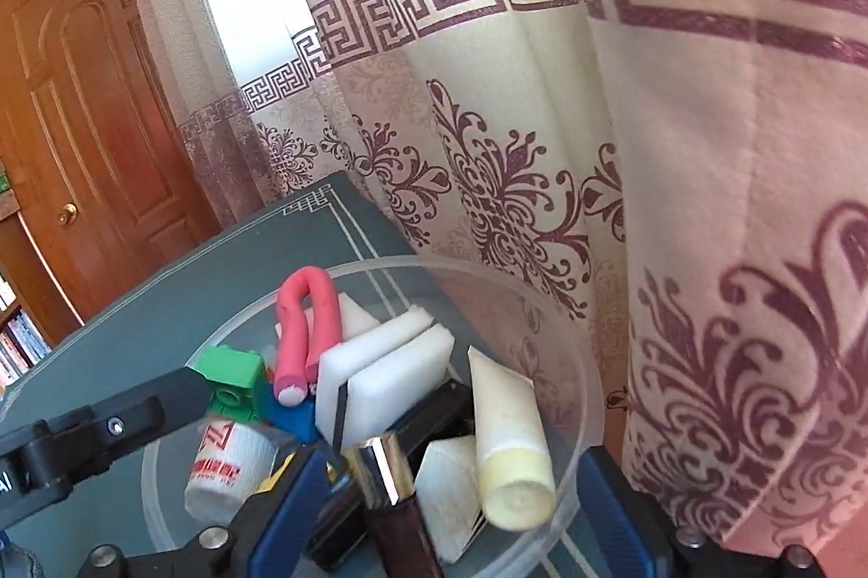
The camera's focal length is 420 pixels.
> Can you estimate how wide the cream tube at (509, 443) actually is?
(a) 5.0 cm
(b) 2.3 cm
b
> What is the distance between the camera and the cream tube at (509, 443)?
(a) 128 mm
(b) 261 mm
a
